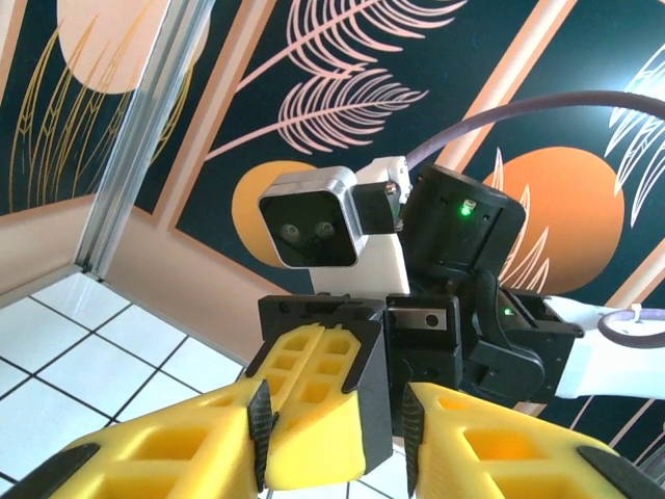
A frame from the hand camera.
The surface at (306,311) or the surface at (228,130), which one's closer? The surface at (306,311).
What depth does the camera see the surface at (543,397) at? 27.8 centimeters.
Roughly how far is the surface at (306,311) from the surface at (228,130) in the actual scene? 49.2 centimeters.
